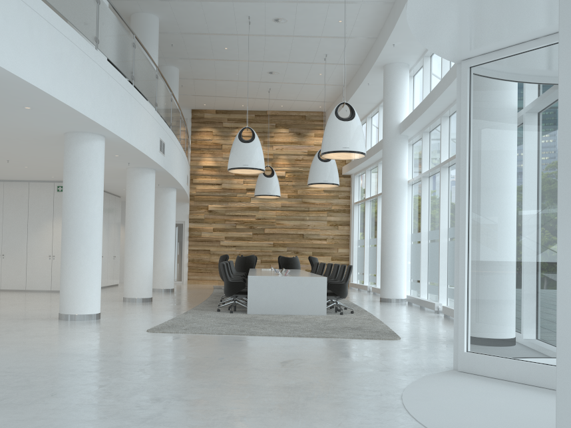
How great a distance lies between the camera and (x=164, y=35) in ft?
49.9

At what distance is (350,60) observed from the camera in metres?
17.0

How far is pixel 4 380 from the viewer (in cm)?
495

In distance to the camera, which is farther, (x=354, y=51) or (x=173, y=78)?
(x=173, y=78)

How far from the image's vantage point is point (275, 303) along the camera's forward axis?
11089mm

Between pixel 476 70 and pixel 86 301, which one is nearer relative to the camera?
pixel 476 70

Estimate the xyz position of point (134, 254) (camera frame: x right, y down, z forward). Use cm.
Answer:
(-344, 94, 1337)

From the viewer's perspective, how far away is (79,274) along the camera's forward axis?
31.2ft

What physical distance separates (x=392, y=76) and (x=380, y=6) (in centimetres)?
238

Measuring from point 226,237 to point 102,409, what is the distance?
18352 millimetres

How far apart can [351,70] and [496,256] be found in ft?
42.7

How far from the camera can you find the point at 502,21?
5088 mm

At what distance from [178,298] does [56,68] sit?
330 inches

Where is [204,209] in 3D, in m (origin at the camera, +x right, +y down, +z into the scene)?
(-3.09, -0.19, 22.51)

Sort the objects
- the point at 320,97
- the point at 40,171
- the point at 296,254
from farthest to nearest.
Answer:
1. the point at 296,254
2. the point at 320,97
3. the point at 40,171

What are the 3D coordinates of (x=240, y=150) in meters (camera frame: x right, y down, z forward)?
(-1.03, -1.44, 13.52)

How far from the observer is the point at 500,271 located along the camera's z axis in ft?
18.4

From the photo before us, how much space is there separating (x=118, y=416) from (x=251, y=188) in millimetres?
18762

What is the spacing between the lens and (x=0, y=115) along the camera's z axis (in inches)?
340

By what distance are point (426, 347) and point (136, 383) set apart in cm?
391

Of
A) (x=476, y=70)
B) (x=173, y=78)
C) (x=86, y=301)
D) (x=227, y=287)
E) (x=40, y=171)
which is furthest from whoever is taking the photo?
(x=173, y=78)

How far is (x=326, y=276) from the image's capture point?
14.9 m

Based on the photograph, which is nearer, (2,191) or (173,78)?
(2,191)
